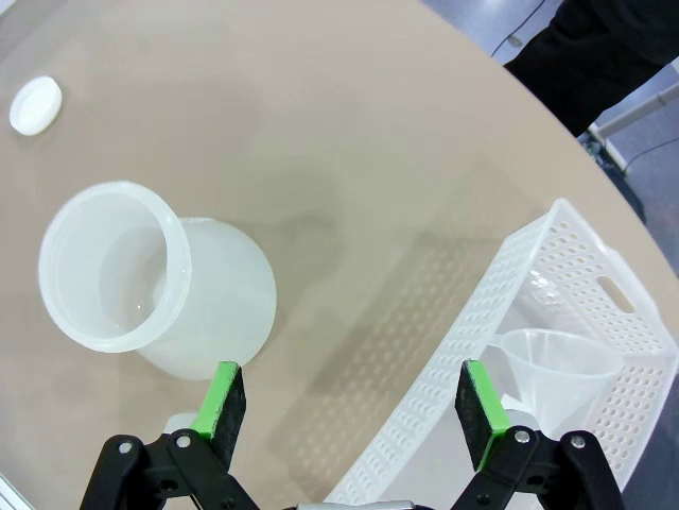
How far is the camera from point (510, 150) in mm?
319

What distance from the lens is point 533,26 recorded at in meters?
1.509

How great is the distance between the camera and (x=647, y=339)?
10.44 inches

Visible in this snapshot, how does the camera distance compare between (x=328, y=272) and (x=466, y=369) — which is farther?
(x=328, y=272)

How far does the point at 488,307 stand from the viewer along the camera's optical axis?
0.778 feet

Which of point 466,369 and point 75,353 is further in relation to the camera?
point 75,353

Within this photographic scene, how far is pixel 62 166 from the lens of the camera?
24.3cm

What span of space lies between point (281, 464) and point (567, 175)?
36.0 centimetres

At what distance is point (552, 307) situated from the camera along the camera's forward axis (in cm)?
30.5

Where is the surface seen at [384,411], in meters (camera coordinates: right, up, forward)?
(0.030, -0.108, 0.266)

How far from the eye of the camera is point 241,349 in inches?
9.56

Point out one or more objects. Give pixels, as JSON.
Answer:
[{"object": "white perforated basket", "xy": [456, 352]}]

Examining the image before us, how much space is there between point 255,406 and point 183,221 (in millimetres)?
138

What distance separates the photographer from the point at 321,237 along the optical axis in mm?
275

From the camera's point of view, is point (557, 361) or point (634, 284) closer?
point (634, 284)

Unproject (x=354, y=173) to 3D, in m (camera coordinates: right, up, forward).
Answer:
(0.009, 0.068, 0.286)

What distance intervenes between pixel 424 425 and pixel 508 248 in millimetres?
154

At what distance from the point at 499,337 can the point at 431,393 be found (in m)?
0.096
